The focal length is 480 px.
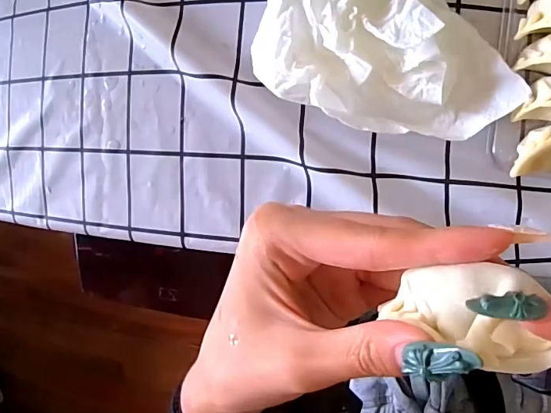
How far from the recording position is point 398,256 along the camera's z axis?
13.7 cm

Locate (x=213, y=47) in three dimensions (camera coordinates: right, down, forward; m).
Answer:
(-0.038, -0.087, 0.258)

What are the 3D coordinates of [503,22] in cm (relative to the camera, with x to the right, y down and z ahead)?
(11.3, -9.6, 21.3)

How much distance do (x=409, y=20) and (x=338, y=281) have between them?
119 mm

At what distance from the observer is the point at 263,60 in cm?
23.0

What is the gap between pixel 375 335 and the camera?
13.1 cm

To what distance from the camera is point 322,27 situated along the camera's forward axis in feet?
0.694

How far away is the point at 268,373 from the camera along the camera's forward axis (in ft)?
0.501

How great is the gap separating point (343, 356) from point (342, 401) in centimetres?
10.5

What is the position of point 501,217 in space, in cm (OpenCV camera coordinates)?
(11.7, 0.7, 23.0)

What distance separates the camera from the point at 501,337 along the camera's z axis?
115 mm

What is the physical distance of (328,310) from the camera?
18.5 cm

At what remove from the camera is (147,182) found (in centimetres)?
29.0

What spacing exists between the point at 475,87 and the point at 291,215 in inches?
4.77

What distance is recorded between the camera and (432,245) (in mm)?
132
